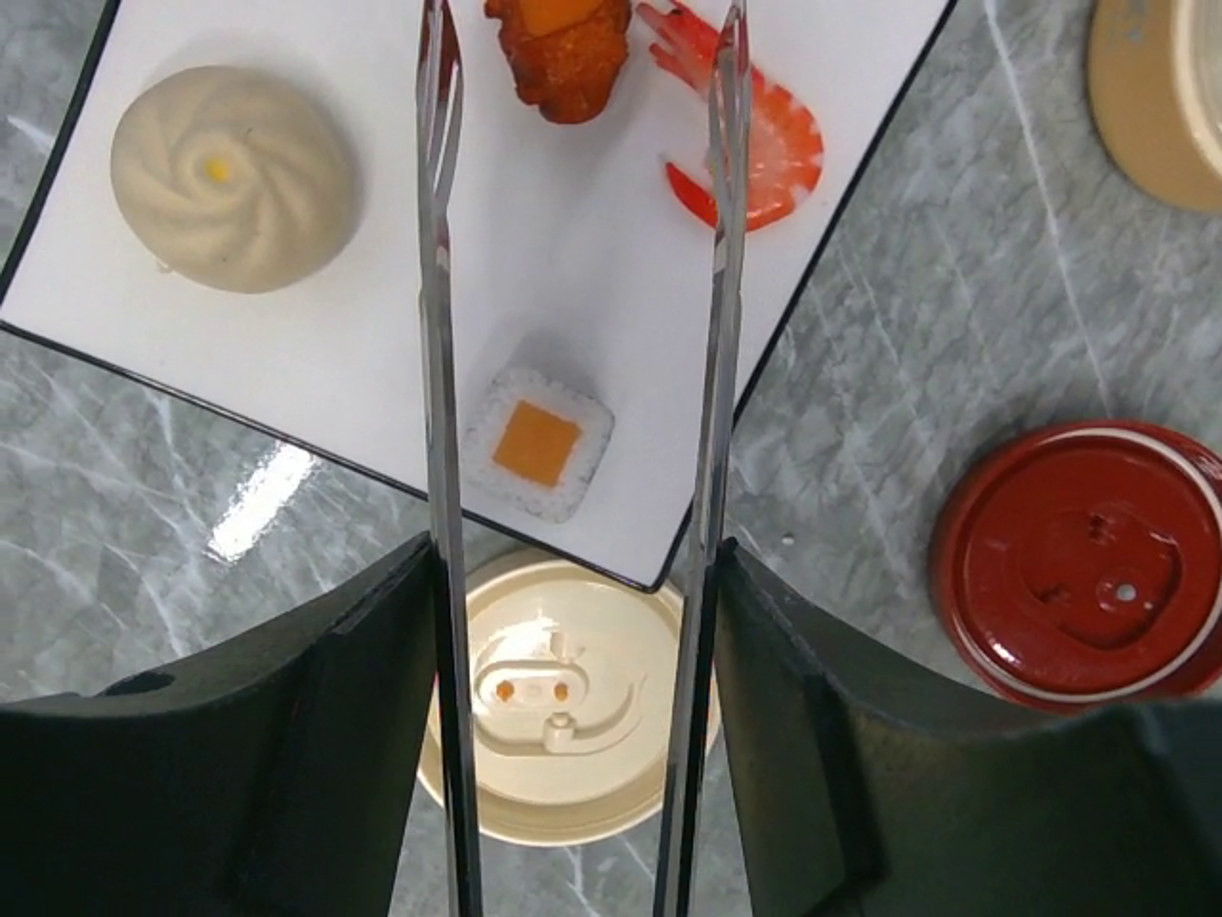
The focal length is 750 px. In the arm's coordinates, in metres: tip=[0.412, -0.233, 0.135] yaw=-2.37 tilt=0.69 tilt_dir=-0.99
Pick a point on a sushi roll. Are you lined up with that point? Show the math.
Sushi roll: pixel (537, 440)
Spot straight below the gripper: (549, 467)
Offset right in the image ≈ -0.004 m
Offset up in the image ≈ 0.008 m
Image right, in the arm's axes = (cos(yaw), sin(yaw)) = (cos(-2.37), sin(-2.37)) = (-0.717, -0.697)
Image up, in the arm's axes = (-sin(yaw), cos(yaw)) = (0.697, -0.717)
Move = offset right × image right + offset up × image up = -0.004 × (-0.717, -0.697) + 0.008 × (0.697, -0.717) = (0.008, -0.003) m
New position = tip + move = (0.412, -0.233) + (0.008, -0.003) = (0.420, -0.236) m
Length of the move = √(0.008² + (-0.003)²) = 0.009 m
Lined up (within 0.02 m)? 0.009 < 0.02, so yes
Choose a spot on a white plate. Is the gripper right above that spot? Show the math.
White plate: pixel (583, 266)
Spot straight below the gripper: (549, 467)
Offset right in the image ≈ 0.013 m
Offset up in the image ≈ 0.060 m
Image right, in the arm's axes = (cos(yaw), sin(yaw)) = (cos(-2.37), sin(-2.37)) = (-0.717, -0.697)
Image up, in the arm's axes = (-sin(yaw), cos(yaw)) = (0.697, -0.717)
Move = offset right × image right + offset up × image up = 0.013 × (-0.717, -0.697) + 0.060 × (0.697, -0.717) = (0.032, -0.052) m
New position = tip + move = (0.412, -0.233) + (0.032, -0.052) = (0.444, -0.285) m
Length of the move = √(0.032² + (-0.052)²) = 0.061 m
Lined up (within 0.02 m)? 0.061 ≥ 0.02, so no
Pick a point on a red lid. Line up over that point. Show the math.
Red lid: pixel (1079, 543)
Spot straight below the gripper: (549, 467)
Offset right in the image ≈ 0.207 m
Offset up in the image ≈ -0.040 m
Image right, in the arm's axes = (cos(yaw), sin(yaw)) = (cos(-2.37), sin(-2.37)) = (-0.717, -0.697)
Image up, in the arm's axes = (-sin(yaw), cos(yaw)) = (0.697, -0.717)
Move = offset right × image right + offset up × image up = 0.207 × (-0.717, -0.697) + (-0.040) × (0.697, -0.717) = (-0.176, -0.116) m
New position = tip + move = (0.412, -0.233) + (-0.176, -0.116) = (0.236, -0.349) m
Length of the move = √((-0.176)² + (-0.116)²) = 0.211 m
Lined up to begin with (within 0.02 m)? 0.211 ≥ 0.02, so no
